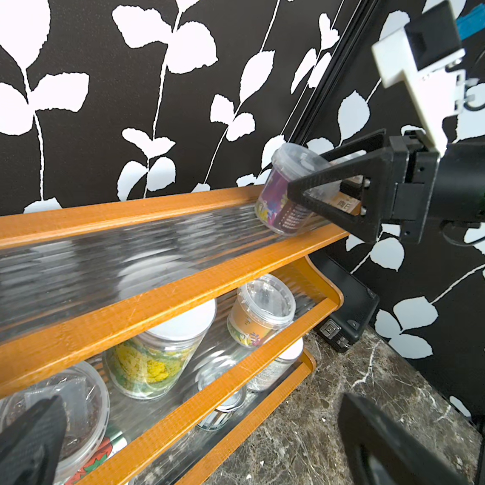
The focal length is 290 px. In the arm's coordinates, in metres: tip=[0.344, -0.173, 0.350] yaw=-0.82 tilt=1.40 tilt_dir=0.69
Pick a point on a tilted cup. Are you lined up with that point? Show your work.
Tilted cup: pixel (276, 198)
Going straight down, the gripper lands at: (166, 466)
Gap right in the image ≈ 0.082 m
Gap up in the image ≈ 0.208 m
Image right, in the arm's axes = (cos(yaw), sin(yaw)) = (cos(-0.82), sin(-0.82)) = (0.682, -0.731)
Image up, in the arm's axes = (-sin(yaw), cos(yaw)) = (0.731, 0.682)
Move = gap right × image right + gap up × image up = 0.082 × (0.682, -0.731) + 0.208 × (0.731, 0.682) = (0.208, 0.082) m
Target = tip + move = (0.344, -0.173) + (0.208, 0.082) = (0.552, -0.091) m
Distance to move = √(0.208² + 0.082²) = 0.224 m
Lined up (within 0.02 m)? 0.224 ≥ 0.02, so no
